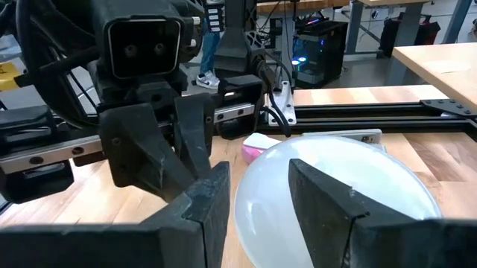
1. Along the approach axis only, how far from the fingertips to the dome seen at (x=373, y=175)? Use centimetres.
1.8 cm.
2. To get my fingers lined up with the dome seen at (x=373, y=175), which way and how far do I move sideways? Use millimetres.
Right: 62 mm.
